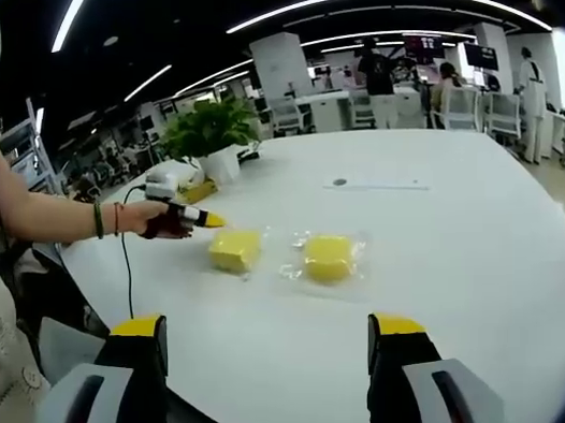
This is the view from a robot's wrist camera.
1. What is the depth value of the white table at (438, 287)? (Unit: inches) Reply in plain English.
Depth: 10.6 inches.
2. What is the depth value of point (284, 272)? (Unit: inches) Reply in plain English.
Depth: 15.2 inches.
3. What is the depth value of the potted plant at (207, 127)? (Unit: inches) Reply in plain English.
Depth: 27.9 inches.
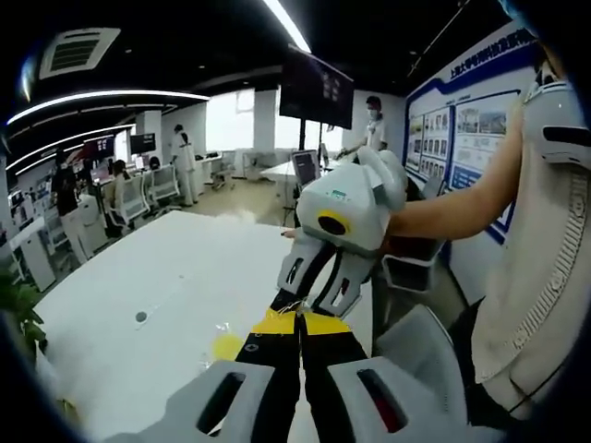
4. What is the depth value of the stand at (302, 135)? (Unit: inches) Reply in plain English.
Depth: 40.2 inches.
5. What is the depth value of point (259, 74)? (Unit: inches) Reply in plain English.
Depth: 125.9 inches.
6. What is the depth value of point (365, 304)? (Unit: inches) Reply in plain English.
Depth: 19.8 inches.
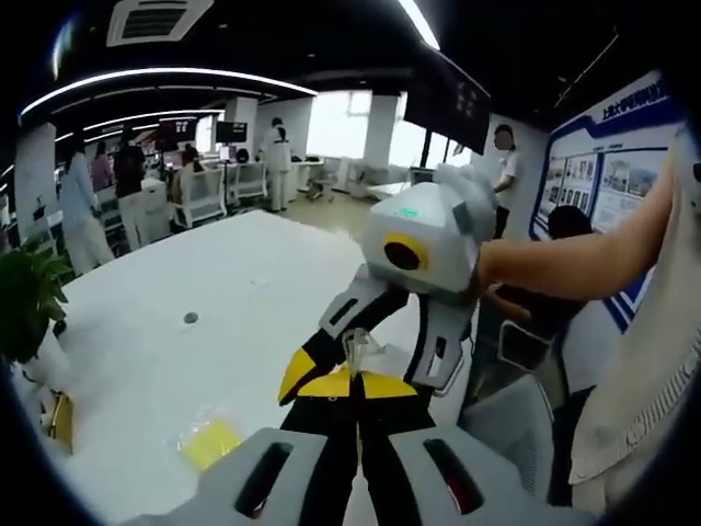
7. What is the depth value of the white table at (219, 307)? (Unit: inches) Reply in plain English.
Depth: 20.1 inches.
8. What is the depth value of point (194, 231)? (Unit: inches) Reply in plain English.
Depth: 34.7 inches.
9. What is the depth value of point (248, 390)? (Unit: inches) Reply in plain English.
Depth: 13.2 inches.
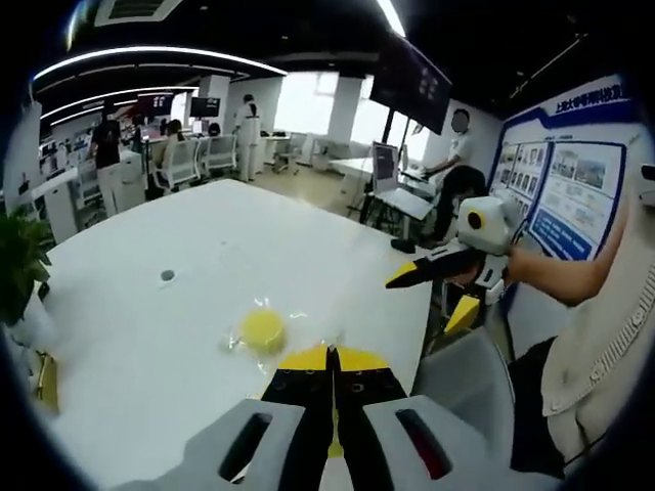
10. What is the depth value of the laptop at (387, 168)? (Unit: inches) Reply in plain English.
Depth: 40.5 inches.
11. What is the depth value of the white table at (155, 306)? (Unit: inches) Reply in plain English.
Depth: 13.7 inches.
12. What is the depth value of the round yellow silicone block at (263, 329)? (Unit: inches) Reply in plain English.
Depth: 13.9 inches.
